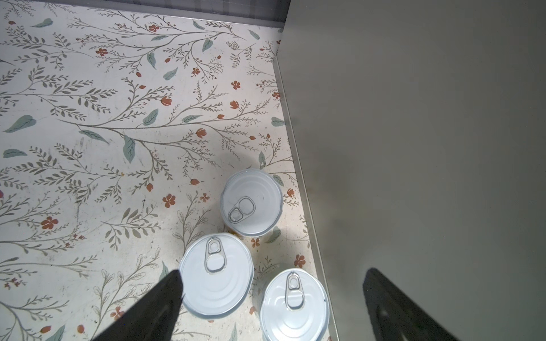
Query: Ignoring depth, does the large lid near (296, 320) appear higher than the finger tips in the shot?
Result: no
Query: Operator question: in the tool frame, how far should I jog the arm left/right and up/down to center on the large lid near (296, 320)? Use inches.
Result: 1.0 right, then 5.1 down
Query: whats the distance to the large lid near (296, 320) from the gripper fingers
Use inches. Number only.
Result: 5.5
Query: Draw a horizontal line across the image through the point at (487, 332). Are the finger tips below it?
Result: no
